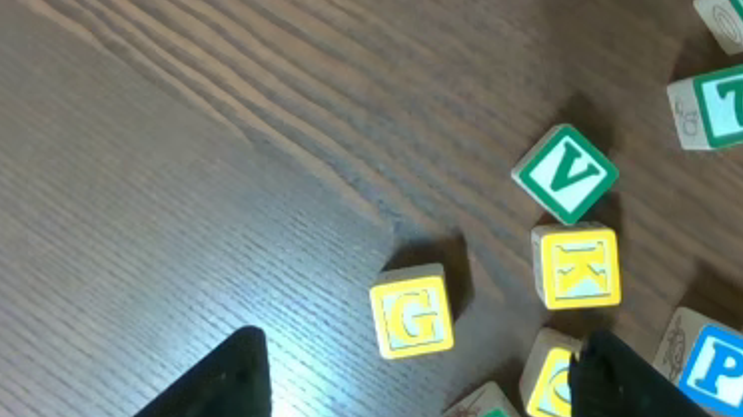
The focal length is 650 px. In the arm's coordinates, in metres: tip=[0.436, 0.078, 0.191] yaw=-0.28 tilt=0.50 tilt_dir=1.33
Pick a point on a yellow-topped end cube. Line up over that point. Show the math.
Yellow-topped end cube: pixel (408, 292)
Going straight down, the gripper lands at: (421, 232)
Error right in the image ≈ -0.005 m
Error up in the image ≈ -0.021 m
Image right, in the arm's axes = (cos(yaw), sin(yaw)) = (cos(-0.28), sin(-0.28)) = (0.961, -0.276)
Image up, in the arm's axes = (-sin(yaw), cos(yaw)) = (0.276, 0.961)
Move = error right × image right + error up × image up = -0.005 × (0.961, -0.276) + (-0.021) × (0.276, 0.961) = (-0.011, -0.019) m
Target = tip + move = (0.436, 0.078) + (-0.011, -0.019) = (0.425, 0.059) m
Length of the move = √((-0.011)² + (-0.019)²) = 0.022 m
Lined up to begin with (within 0.02 m)? 0.022 ≥ 0.02, so no
